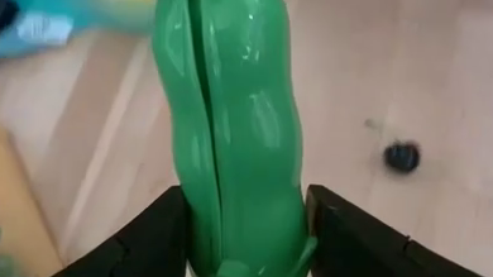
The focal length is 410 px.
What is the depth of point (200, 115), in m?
0.082
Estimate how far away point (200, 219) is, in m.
0.090
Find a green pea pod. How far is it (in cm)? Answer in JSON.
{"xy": [221, 37], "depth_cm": 7.6}
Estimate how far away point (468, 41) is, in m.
0.342
